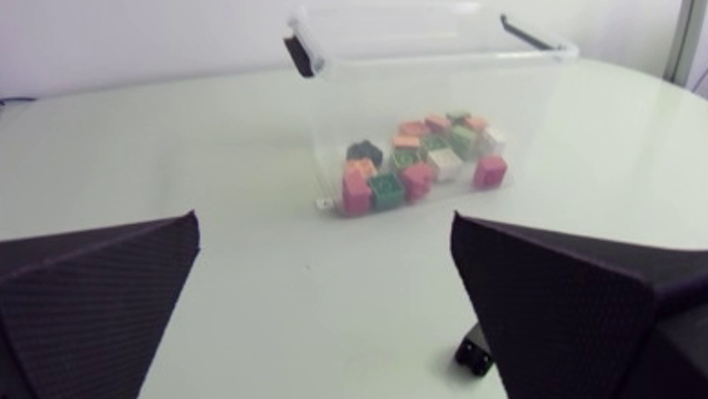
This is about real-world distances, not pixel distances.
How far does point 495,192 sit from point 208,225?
1.070ft

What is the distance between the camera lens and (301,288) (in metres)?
0.360

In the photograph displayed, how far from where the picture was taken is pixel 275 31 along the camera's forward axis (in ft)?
2.227

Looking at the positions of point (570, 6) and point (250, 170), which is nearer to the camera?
point (250, 170)

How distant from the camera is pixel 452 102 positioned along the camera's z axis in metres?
0.359

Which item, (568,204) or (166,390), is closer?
(166,390)

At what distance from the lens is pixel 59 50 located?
560 millimetres

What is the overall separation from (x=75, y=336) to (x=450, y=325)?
320mm

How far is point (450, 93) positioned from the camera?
0.351m

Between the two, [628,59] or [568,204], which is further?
[628,59]

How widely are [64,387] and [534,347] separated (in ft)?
0.275

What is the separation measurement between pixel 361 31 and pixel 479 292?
42.3 cm

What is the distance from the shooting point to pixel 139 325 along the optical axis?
0.075m

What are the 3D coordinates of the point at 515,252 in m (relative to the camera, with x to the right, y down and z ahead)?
(0.033, 0.012, 0.080)

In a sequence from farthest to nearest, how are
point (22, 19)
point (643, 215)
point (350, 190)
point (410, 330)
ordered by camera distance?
point (22, 19) > point (643, 215) > point (350, 190) > point (410, 330)

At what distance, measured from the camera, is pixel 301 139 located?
1.785 ft

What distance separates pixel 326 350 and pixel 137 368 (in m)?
0.255

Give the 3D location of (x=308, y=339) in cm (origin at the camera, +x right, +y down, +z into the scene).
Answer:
(-3.5, 11.5, 32.0)

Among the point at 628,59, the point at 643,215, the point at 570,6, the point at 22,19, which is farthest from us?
the point at 628,59

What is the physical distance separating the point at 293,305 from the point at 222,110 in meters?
0.367

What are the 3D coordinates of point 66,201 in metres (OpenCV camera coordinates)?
(-0.340, 0.018, 0.409)

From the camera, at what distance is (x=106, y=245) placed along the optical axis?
6.4 cm

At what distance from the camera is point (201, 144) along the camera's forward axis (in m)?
0.520
